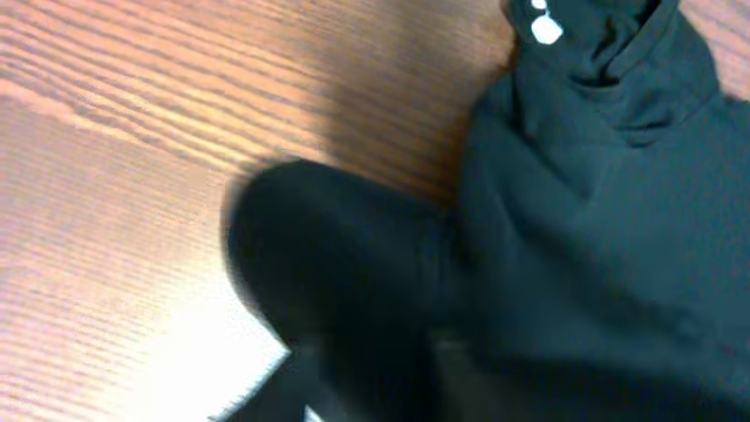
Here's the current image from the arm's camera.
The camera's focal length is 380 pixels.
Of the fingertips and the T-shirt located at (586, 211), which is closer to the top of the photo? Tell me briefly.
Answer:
The T-shirt located at (586, 211) is nearer the top of the photo than the fingertips.
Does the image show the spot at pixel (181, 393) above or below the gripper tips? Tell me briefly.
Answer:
In the image, the spot at pixel (181, 393) is below the gripper tips.
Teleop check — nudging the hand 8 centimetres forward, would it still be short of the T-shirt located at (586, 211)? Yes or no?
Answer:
Yes
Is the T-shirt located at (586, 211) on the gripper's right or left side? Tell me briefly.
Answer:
right
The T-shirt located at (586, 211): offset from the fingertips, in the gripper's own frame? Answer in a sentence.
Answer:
The gripper should go 13.4 centimetres right, 3.5 centimetres down and 14.7 centimetres forward.
